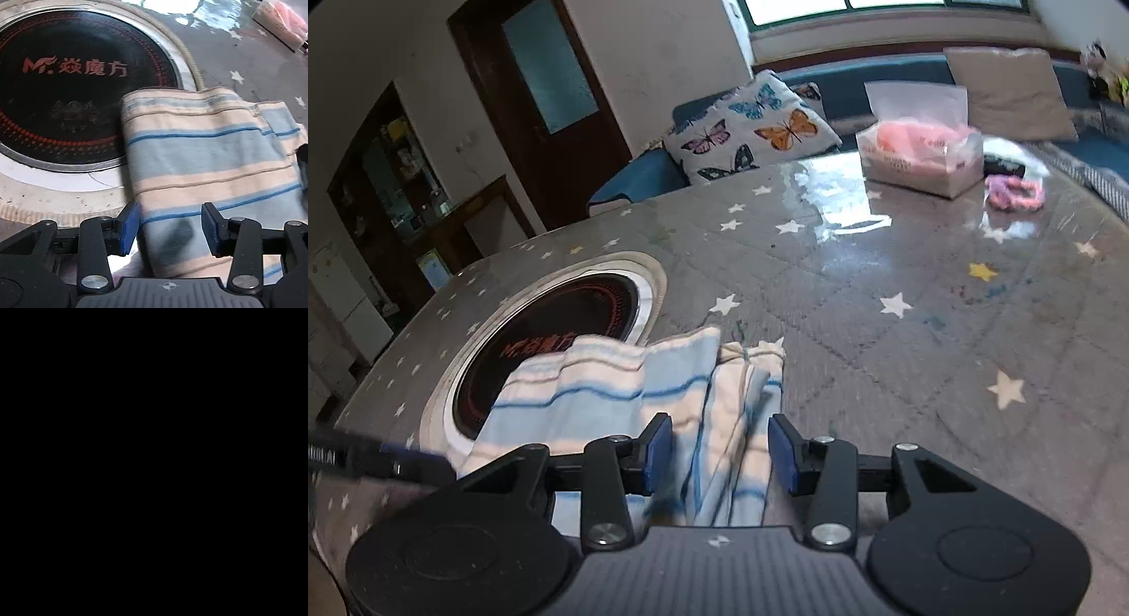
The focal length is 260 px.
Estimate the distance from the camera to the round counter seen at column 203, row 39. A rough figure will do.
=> 35 centimetres.
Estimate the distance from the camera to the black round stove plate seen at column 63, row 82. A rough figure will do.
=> 24 centimetres.
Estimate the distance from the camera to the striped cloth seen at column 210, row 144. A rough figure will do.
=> 22 centimetres.
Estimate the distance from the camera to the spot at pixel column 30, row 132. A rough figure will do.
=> 20 centimetres.
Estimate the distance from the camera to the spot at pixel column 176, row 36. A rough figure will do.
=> 33 centimetres.
